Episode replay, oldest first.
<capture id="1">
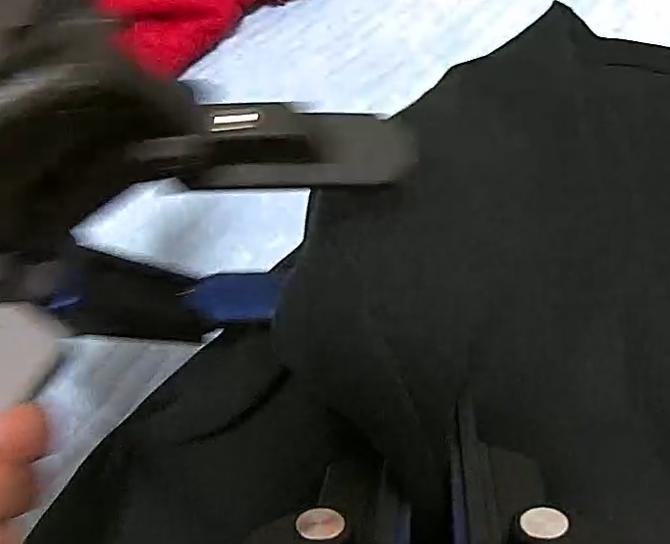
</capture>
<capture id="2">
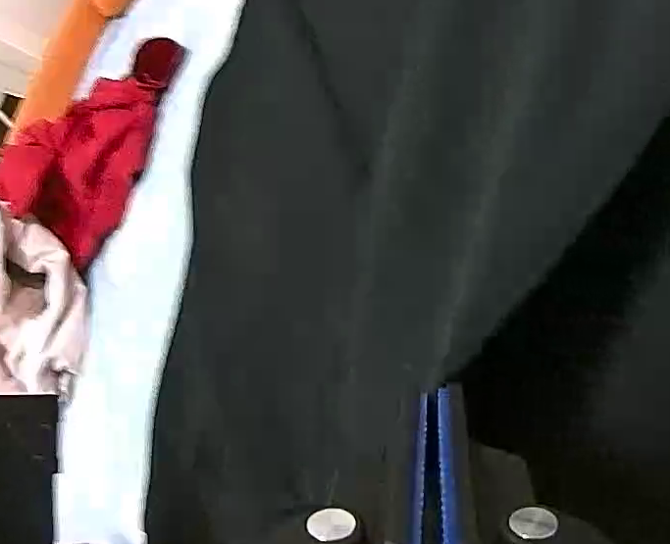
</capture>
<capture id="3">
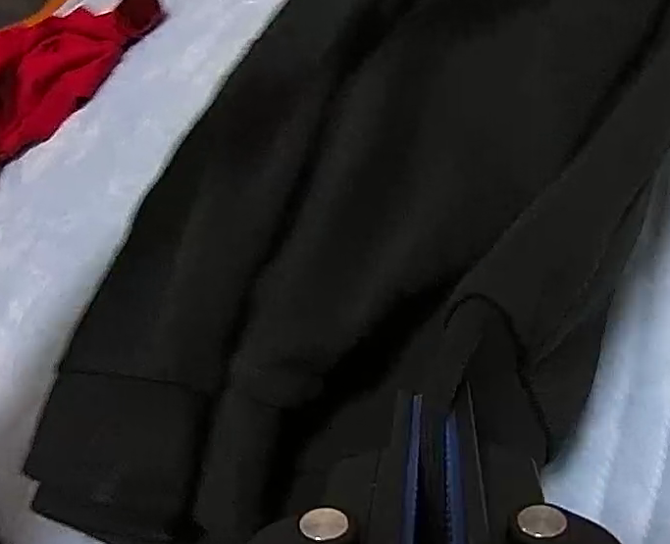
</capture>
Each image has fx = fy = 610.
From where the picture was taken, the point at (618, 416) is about 18.2 cm away.
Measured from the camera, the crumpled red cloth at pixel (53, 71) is 73.5 cm away.
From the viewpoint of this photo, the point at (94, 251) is 47.4 cm away.
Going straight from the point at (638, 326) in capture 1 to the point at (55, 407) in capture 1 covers 29.6 cm.
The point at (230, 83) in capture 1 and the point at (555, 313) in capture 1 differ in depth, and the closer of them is the point at (555, 313) in capture 1.
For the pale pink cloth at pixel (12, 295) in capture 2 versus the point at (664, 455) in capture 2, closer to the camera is the point at (664, 455) in capture 2.
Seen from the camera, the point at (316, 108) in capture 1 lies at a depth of 41.0 cm.
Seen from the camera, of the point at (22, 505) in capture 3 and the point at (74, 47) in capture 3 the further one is the point at (74, 47) in capture 3.
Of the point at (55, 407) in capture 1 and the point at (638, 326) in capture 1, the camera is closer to the point at (638, 326) in capture 1.
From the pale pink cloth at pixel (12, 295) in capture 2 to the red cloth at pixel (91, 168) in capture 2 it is 23.0 cm.
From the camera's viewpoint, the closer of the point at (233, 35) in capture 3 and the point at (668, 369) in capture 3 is the point at (668, 369) in capture 3.
